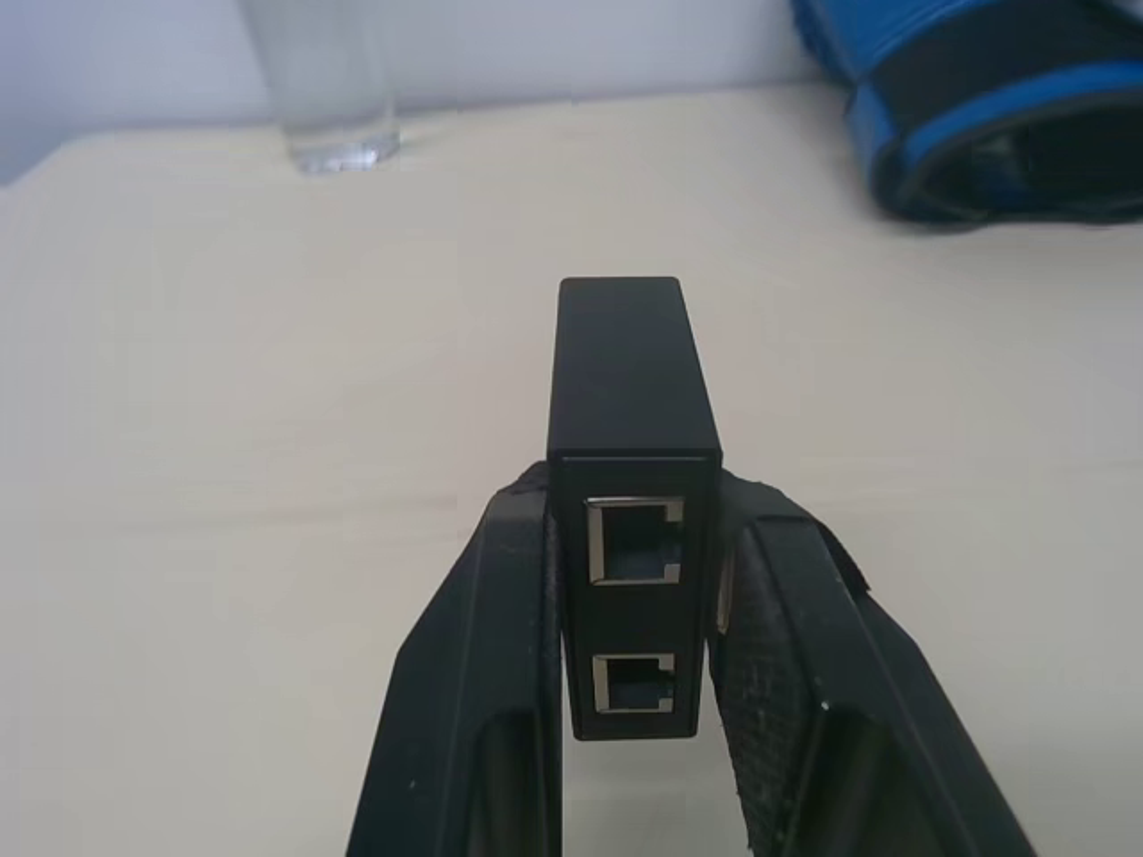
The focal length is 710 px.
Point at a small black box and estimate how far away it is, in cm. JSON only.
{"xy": [633, 436], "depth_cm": 7.9}
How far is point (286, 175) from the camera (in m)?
0.445
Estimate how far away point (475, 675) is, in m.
0.061
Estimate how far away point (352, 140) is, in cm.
44.4
